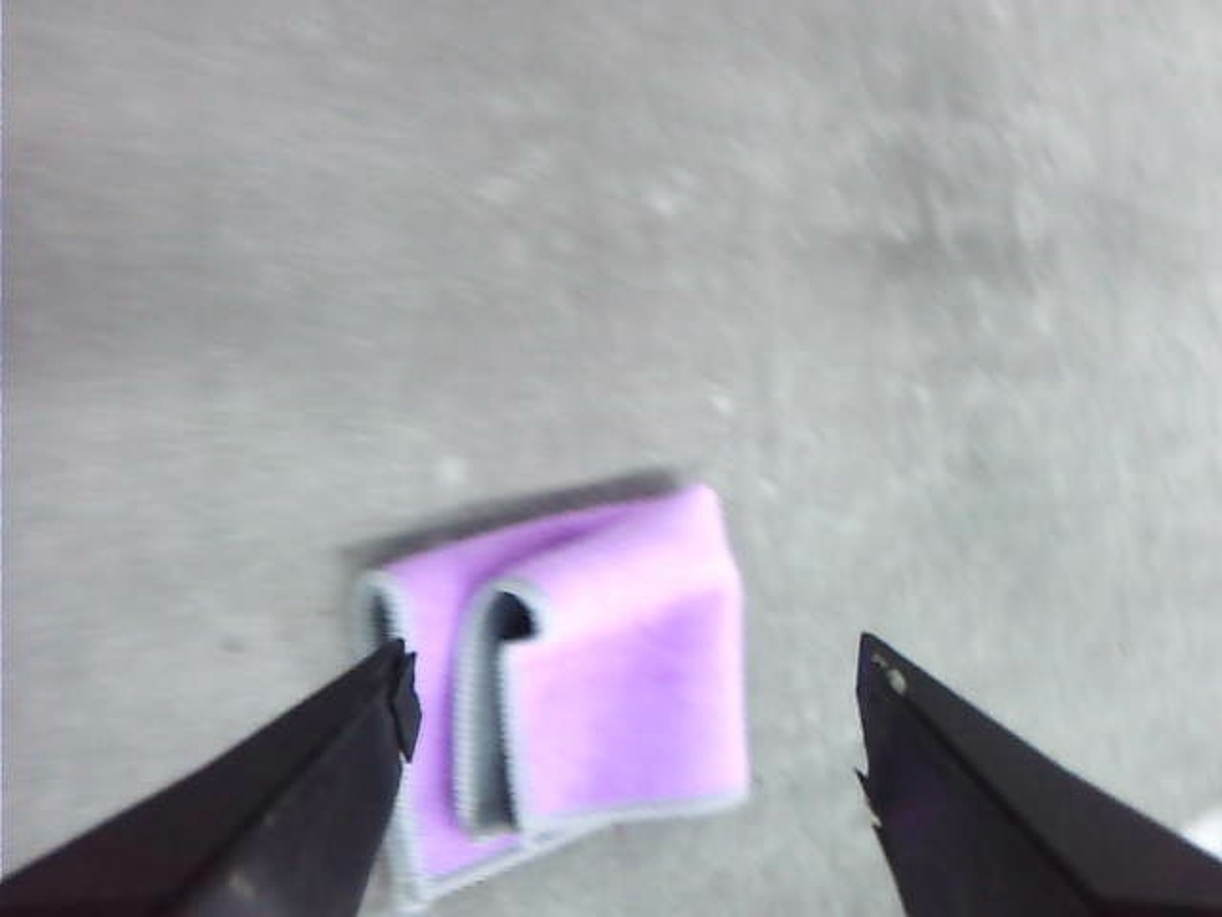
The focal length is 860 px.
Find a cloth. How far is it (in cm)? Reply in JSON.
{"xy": [554, 612], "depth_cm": 26.6}
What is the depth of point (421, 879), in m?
0.273
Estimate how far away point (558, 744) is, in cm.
29.9
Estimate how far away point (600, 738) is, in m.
0.307
